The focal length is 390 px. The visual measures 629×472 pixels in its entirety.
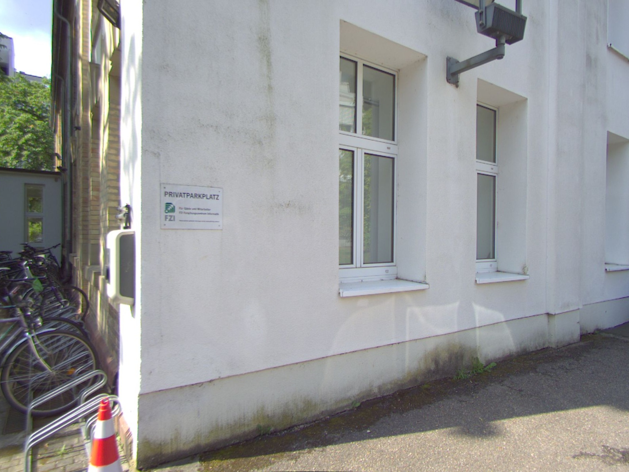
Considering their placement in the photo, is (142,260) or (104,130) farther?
(104,130)

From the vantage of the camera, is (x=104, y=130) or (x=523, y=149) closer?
(x=523, y=149)

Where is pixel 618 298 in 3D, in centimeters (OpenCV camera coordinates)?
(550, 109, 701)

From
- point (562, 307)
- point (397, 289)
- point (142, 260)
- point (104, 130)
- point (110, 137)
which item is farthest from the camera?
point (104, 130)

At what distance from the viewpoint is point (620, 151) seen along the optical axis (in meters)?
7.89

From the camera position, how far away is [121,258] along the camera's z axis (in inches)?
323

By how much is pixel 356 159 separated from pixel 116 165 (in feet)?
25.9

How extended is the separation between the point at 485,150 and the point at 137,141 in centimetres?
586

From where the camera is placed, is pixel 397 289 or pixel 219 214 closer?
pixel 219 214

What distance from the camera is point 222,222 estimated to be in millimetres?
3261

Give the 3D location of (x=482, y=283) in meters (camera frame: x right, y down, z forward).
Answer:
(1.98, 0.54, 4.56)

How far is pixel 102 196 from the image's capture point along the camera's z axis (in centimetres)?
1111

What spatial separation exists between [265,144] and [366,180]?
40.9 inches

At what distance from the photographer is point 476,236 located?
14.6 feet

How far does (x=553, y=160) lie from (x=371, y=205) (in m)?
3.56

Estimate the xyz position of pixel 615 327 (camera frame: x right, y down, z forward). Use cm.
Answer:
(519, 152, 668)

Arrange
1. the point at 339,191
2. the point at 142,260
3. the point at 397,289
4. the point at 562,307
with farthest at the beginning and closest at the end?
1. the point at 142,260
2. the point at 562,307
3. the point at 397,289
4. the point at 339,191

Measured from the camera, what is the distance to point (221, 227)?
3.38m

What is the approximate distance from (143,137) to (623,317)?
9.31 meters

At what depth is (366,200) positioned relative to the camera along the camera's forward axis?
3.46 meters

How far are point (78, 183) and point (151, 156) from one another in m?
10.5

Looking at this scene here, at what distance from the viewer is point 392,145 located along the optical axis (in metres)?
3.63

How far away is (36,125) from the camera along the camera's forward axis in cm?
2894
